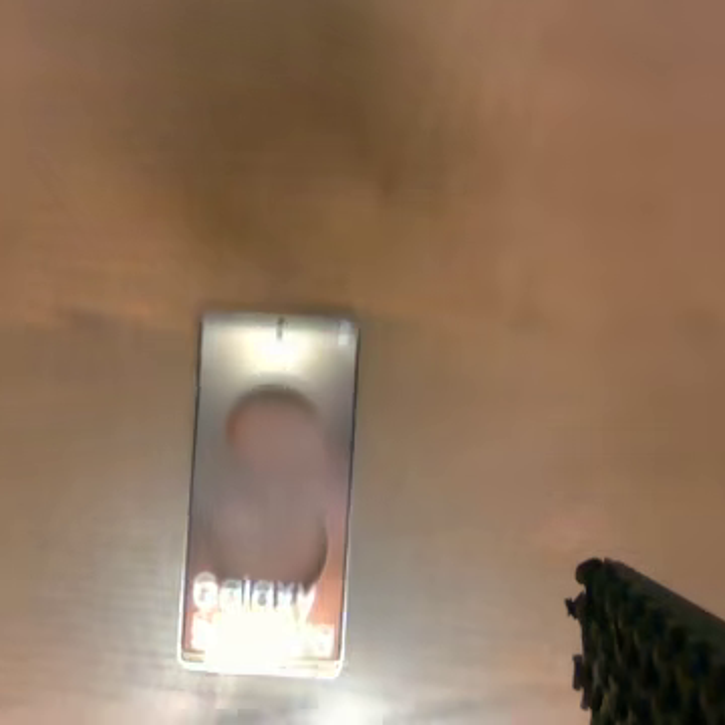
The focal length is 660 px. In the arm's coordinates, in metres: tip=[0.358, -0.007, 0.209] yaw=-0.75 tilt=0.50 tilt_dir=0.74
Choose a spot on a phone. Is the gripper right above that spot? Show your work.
Phone: at (272, 474)
Spot straight below the gripper: (267, 454)
Error right in the picture ≈ 0.002 m
Error up in the picture ≈ -0.010 m
Picture right, in the arm's axes = (cos(yaw), sin(yaw)) = (cos(-0.75), sin(-0.75)) = (0.732, -0.682)
Picture up, in the arm's axes = (-sin(yaw), cos(yaw)) = (0.682, 0.732)
Move = error right × picture right + error up × picture up = 0.002 × (0.732, -0.682) + (-0.010) × (0.682, 0.732) = (-0.005, -0.009) m
New position = tip + move = (0.358, -0.007) + (-0.005, -0.009) = (0.353, -0.016) m
Distance to move = √((-0.005)² + (-0.009)²) = 0.010 m
Lined up (within 0.02 m)? 0.010 < 0.02, so yes
